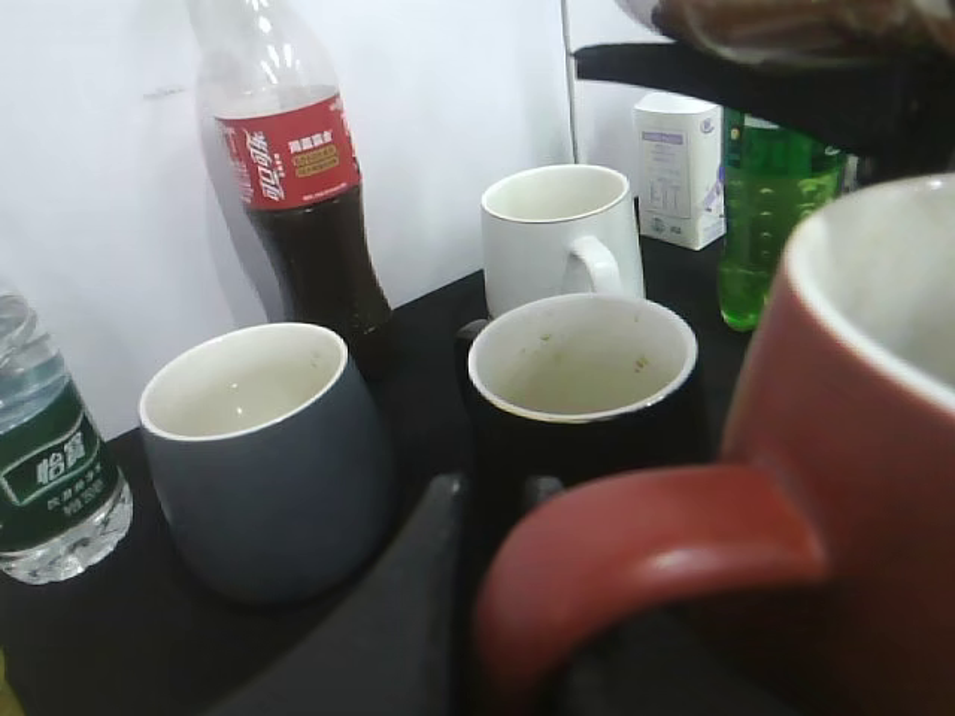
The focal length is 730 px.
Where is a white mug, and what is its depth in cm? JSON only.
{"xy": [560, 230], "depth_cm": 35.7}
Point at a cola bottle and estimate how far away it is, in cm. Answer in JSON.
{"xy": [306, 196], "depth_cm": 34.7}
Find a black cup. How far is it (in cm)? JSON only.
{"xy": [582, 375], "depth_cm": 29.7}
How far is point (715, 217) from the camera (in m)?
0.49
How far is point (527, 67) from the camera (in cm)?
48.0
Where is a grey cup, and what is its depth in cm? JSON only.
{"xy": [270, 449], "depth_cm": 25.0}
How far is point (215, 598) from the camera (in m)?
0.29
